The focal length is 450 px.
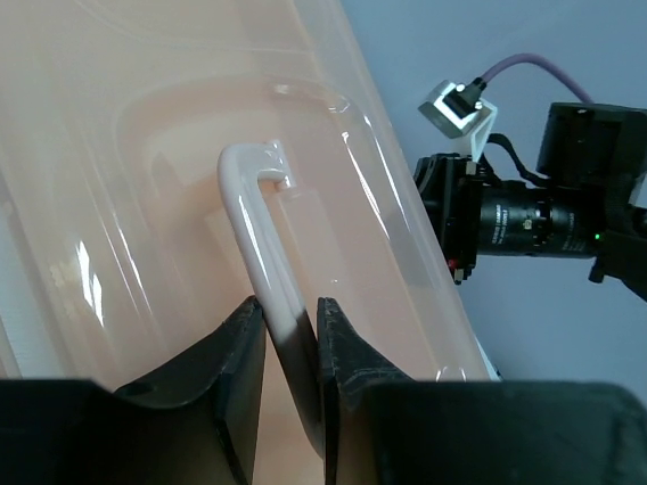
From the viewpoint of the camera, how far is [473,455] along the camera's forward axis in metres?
0.030

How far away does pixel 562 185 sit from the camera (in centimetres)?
32.9

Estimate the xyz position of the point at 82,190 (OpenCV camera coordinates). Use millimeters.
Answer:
(-100, -21, 181)

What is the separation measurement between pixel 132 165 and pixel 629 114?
309 mm

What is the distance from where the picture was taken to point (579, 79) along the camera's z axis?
1.587 feet

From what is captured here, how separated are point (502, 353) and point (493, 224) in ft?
1.469

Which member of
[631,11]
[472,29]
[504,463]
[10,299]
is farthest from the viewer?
[472,29]

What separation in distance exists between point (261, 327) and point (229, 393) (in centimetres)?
4.1

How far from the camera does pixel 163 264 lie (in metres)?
0.194

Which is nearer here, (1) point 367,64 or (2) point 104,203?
(2) point 104,203

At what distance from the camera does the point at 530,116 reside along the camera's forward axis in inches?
20.69

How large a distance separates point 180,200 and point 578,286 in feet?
1.826

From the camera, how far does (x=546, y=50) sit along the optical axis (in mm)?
487

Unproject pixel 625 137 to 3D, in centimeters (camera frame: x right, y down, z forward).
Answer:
(20.0, -7.0, 30.2)

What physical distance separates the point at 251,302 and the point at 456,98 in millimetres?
270

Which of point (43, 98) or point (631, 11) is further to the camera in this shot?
point (631, 11)

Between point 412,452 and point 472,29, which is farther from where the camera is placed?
point 472,29

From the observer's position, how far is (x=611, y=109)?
0.307 meters

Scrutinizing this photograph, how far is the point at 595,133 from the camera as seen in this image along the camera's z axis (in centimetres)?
30.9

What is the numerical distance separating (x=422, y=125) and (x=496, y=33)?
0.136 meters

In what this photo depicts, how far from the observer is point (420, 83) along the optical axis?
0.573m

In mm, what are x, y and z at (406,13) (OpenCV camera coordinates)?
(98, -274, 544)

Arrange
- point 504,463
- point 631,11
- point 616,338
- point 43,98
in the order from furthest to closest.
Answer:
point 616,338
point 631,11
point 43,98
point 504,463
